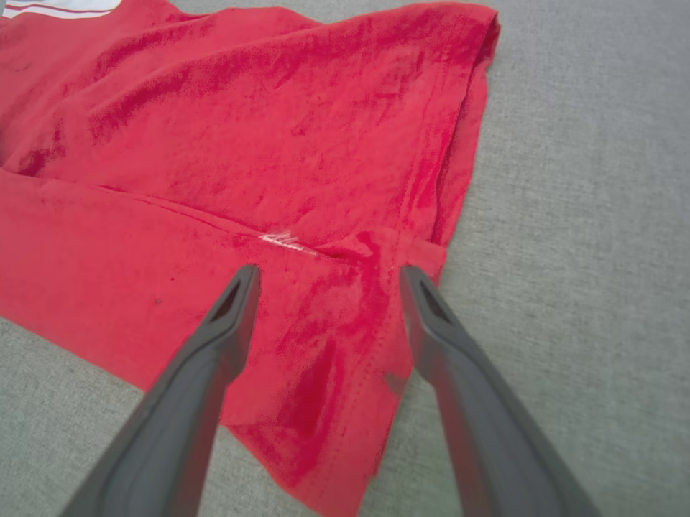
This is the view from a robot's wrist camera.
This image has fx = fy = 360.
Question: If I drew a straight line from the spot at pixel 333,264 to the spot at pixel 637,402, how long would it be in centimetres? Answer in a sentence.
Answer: The 3D distance between the spot at pixel 333,264 and the spot at pixel 637,402 comes to 12.4cm.

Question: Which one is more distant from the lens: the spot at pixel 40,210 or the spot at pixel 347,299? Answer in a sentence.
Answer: Between the spot at pixel 40,210 and the spot at pixel 347,299, the object deeper in the scene is the spot at pixel 40,210.

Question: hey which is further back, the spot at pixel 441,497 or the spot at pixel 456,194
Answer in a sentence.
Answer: Between the spot at pixel 441,497 and the spot at pixel 456,194, the one lying at greater depth is the spot at pixel 456,194.

